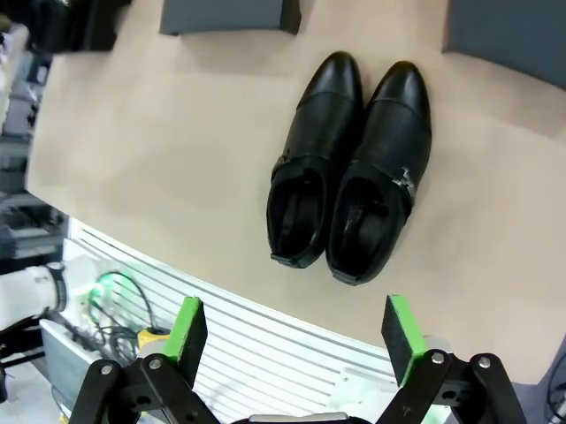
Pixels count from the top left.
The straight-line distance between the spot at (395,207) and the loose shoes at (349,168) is 5.9 cm.
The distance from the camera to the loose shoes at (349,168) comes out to 30.1 cm.
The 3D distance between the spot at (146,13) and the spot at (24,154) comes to 146.3 cm.
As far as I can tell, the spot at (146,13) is 50.9 cm from the camera.
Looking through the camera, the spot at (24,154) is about 136.4 cm away.
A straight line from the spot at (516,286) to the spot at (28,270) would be 94.0 cm long.
